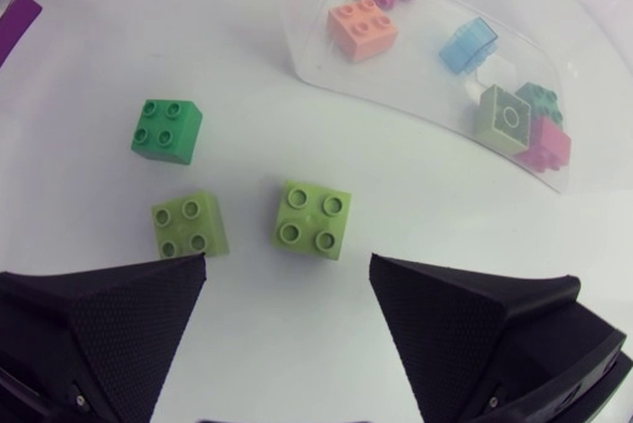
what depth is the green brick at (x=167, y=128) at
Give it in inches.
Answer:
5.4
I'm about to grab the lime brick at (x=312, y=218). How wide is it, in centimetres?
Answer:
3.1
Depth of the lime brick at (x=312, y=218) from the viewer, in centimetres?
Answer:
12.6
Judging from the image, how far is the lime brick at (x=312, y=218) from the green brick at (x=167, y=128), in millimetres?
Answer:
89
